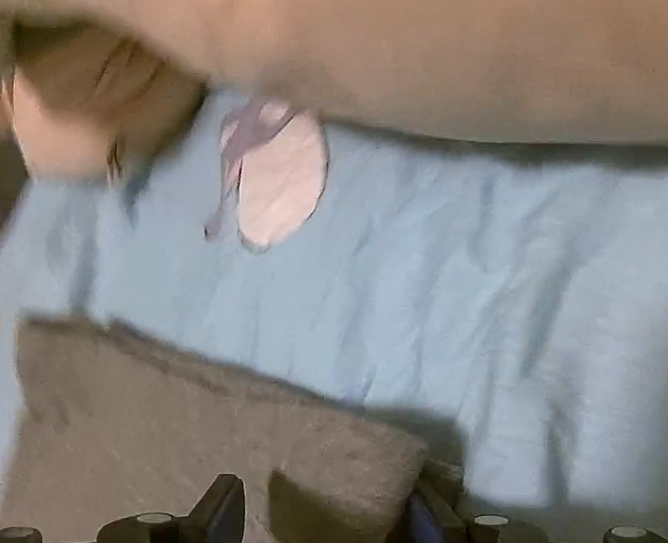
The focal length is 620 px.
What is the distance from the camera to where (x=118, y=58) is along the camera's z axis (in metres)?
0.349

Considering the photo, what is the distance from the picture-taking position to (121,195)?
40.1 centimetres

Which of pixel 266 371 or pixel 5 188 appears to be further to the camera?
pixel 5 188

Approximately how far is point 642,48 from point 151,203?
1.004ft

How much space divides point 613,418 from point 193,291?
7.86 inches

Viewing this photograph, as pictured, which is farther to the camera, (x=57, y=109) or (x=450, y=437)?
(x=57, y=109)

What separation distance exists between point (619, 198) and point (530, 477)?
81mm

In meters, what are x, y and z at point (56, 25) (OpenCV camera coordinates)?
(-0.154, -0.144, 0.322)

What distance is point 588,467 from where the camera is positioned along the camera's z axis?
0.137m

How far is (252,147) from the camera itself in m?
0.310

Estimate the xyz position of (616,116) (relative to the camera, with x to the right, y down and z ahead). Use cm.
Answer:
(6.6, -3.8, 13.9)

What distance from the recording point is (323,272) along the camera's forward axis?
234 millimetres

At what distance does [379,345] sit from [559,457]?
72 millimetres

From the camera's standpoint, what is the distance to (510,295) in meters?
0.175

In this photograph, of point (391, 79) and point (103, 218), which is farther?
point (103, 218)

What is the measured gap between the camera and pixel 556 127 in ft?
0.505

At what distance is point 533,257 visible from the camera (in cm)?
17.7
